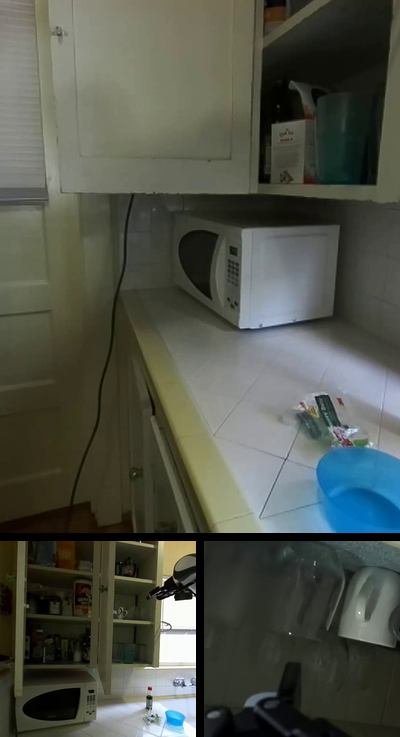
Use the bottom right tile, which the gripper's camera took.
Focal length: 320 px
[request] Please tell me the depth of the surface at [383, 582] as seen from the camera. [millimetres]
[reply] Roughly 404 millimetres.
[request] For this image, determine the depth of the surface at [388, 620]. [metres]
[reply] Roughly 0.397 metres from the viewpoint.
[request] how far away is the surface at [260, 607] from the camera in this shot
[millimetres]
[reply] It's about 387 millimetres away.
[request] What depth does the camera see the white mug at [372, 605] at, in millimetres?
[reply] Depth: 398 millimetres.
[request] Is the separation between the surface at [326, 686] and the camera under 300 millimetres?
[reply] No
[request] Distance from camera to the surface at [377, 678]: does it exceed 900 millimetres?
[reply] No
